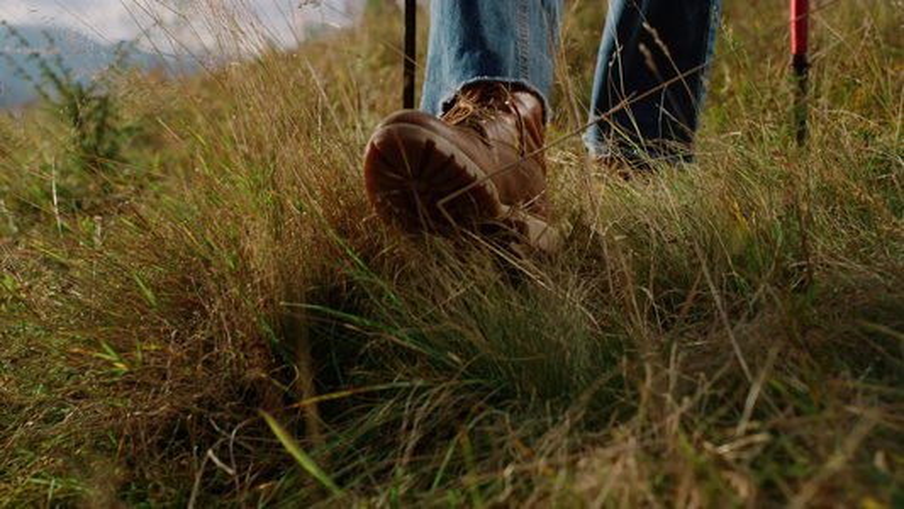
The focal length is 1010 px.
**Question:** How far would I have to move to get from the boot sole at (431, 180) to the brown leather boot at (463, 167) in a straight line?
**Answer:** 0.032 metres

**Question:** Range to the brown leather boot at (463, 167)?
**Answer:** 0.927 metres

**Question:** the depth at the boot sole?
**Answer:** 0.927 metres

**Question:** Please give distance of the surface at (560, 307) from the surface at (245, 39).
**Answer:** 0.470 metres

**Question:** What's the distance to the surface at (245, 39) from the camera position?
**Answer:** 1.101 metres

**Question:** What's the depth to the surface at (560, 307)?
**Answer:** 0.915 metres

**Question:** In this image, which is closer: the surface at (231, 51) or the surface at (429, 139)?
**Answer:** The surface at (429, 139)

